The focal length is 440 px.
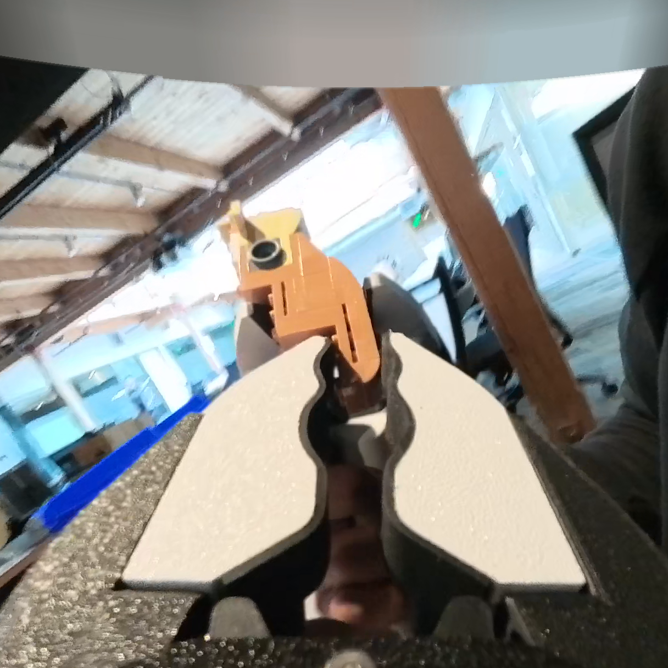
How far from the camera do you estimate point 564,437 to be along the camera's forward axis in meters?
1.599

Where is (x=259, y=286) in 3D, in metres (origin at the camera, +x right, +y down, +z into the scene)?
(-0.025, -0.015, 0.156)

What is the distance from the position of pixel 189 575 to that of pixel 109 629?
1.1 cm

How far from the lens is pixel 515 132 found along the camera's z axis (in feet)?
15.542

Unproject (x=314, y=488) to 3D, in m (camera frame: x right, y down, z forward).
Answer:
(-0.003, 0.027, 0.075)

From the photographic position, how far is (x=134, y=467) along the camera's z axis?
0.080 metres

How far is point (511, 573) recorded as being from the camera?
0.194ft

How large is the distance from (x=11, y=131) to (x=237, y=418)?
108.77 inches

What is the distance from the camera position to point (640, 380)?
300 mm

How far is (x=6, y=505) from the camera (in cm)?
263.4

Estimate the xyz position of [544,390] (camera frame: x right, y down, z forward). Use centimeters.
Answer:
(79.1, 22.0, 159.6)

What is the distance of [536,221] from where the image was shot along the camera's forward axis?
15.709 feet

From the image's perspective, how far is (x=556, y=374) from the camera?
5.156ft

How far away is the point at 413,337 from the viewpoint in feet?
0.522

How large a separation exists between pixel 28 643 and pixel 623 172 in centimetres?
31.2
